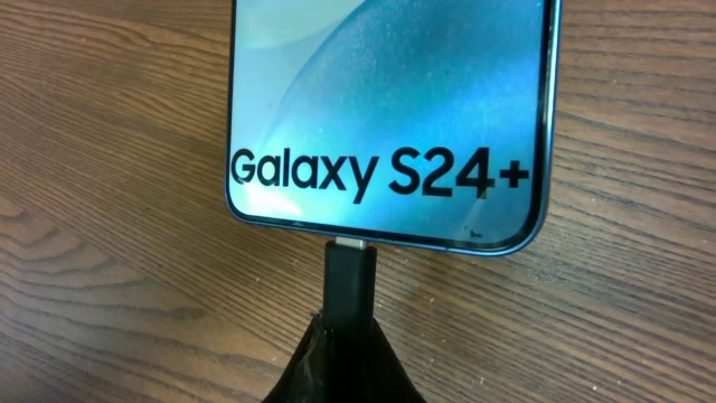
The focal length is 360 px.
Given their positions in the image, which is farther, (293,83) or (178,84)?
(178,84)

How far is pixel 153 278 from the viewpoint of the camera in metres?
0.22

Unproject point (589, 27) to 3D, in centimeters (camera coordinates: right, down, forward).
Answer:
(11.5, -8.5, 17.7)

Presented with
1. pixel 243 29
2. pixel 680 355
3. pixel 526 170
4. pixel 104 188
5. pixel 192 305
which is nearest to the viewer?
pixel 526 170

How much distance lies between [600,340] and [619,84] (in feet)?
0.38

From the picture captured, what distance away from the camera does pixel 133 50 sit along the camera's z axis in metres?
0.28

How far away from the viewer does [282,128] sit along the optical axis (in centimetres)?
8.1

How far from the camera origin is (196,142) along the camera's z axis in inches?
9.35

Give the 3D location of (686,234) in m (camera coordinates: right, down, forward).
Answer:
(0.135, 0.014, 0.147)

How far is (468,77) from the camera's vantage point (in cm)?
6.6

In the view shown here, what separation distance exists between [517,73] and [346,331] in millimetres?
61

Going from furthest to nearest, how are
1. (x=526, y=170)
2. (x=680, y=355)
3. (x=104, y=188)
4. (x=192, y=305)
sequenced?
(x=104, y=188) → (x=192, y=305) → (x=680, y=355) → (x=526, y=170)

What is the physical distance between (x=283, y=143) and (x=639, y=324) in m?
0.16

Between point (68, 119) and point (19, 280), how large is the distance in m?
0.12

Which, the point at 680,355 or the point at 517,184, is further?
the point at 680,355

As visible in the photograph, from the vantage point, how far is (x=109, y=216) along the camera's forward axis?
0.804 feet

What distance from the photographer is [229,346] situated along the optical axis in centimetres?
19.7

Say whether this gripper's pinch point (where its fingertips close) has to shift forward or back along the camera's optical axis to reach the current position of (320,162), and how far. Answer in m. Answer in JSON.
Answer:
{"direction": "back", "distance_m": 0.017}

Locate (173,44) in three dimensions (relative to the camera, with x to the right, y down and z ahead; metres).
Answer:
(-0.132, -0.114, 0.263)

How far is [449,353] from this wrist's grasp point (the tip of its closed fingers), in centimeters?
8.8

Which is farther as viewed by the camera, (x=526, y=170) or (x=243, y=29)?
(x=243, y=29)

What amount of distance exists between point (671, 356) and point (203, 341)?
0.22m

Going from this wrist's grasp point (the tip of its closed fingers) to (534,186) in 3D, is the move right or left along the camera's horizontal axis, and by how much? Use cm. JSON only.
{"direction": "right", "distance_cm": 3.1}

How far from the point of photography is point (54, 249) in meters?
0.25

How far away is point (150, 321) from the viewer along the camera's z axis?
0.22 m

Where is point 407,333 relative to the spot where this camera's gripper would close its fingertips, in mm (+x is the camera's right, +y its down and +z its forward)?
(25, 28, 76)

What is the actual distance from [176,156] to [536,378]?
9.36 inches
